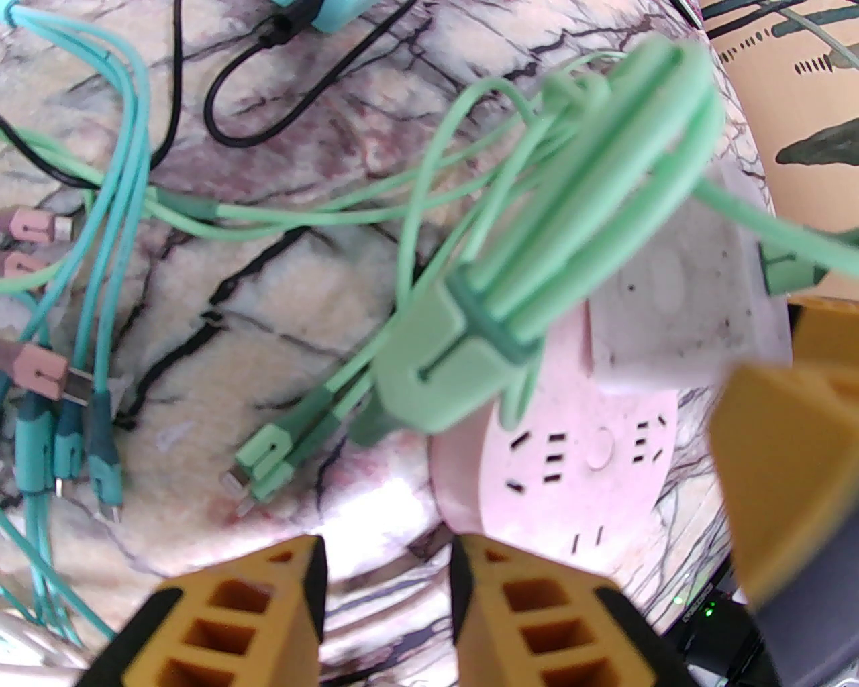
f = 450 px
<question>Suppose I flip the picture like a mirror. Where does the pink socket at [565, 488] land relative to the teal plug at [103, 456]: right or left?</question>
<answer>left</answer>
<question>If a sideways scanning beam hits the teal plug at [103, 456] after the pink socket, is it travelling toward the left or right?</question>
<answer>left</answer>
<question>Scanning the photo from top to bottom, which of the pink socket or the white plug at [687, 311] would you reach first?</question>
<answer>the white plug</answer>
